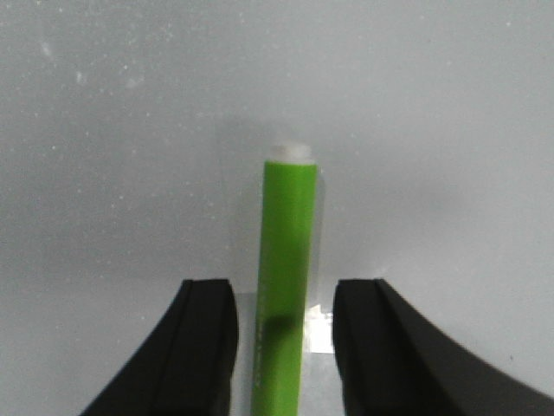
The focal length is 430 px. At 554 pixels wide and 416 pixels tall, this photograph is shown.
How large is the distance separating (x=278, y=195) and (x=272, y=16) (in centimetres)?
5.6

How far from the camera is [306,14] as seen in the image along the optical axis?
133 millimetres

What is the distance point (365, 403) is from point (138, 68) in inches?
4.41

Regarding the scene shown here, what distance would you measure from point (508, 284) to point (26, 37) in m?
0.175

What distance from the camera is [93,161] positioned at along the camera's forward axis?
13.6 centimetres

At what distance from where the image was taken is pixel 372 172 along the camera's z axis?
0.461ft

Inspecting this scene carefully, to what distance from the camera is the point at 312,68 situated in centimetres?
13.5

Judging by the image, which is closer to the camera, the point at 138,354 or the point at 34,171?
the point at 138,354

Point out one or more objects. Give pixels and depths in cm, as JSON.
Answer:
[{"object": "green marker", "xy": [286, 251], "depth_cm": 12.5}]

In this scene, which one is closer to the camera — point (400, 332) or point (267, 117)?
point (400, 332)

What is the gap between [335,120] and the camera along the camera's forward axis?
0.138 meters

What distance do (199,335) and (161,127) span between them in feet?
0.238

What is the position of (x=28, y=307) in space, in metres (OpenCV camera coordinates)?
(-0.081, 0.036, 0.142)

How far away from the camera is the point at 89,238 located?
5.50 inches

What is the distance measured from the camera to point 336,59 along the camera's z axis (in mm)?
135

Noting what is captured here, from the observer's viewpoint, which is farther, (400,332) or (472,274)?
(472,274)

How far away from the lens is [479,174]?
0.142 meters

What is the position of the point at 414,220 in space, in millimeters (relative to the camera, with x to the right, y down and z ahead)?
(47, 8, 143)
